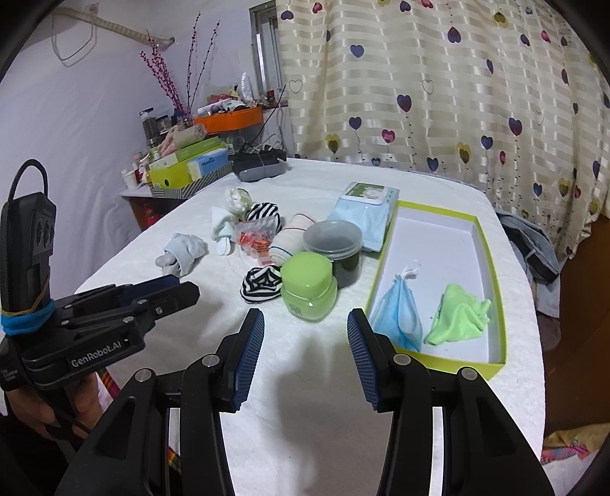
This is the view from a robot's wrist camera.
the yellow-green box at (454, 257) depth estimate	297 mm
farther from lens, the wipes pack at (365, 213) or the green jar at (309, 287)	the wipes pack
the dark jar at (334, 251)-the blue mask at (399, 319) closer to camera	the blue mask
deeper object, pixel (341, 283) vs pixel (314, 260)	pixel (341, 283)
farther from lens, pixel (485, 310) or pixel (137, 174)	pixel (137, 174)
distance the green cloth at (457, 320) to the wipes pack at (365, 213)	180 mm
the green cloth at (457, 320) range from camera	192 mm
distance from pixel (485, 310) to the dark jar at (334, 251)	195 mm
